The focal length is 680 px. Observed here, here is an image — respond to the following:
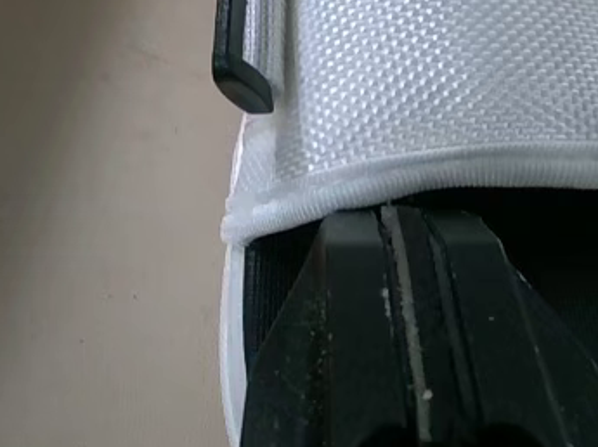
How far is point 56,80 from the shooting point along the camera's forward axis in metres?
0.15

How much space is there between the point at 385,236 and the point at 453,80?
26 mm

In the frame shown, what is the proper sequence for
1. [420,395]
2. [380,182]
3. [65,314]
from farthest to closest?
[65,314] → [380,182] → [420,395]

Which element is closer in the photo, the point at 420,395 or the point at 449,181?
the point at 420,395

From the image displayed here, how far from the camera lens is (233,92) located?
0.09 meters

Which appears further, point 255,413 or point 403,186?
point 403,186

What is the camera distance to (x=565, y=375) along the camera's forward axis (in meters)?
0.06

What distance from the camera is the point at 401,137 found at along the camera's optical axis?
0.278 feet

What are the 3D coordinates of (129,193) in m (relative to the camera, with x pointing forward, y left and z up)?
(0.142, 0.035, 0.006)

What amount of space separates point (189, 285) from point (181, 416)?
0.079 feet

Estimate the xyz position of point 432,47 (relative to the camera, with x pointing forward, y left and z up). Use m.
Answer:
(0.088, -0.018, 0.023)

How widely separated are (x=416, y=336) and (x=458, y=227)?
0.87 inches

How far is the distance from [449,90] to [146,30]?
0.09 meters

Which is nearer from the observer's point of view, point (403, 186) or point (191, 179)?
point (403, 186)

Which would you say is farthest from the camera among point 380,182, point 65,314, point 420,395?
point 65,314

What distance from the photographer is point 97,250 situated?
0.449 ft

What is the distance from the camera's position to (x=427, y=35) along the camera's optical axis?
0.291ft

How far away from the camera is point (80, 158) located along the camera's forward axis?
0.14 meters

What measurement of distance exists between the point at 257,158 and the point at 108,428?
0.192 feet

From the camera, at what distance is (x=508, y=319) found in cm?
6.4

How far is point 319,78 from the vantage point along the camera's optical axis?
90 millimetres

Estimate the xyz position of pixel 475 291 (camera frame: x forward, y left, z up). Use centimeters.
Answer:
(6.7, -1.7, -0.7)

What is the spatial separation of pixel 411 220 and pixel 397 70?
2.2 cm
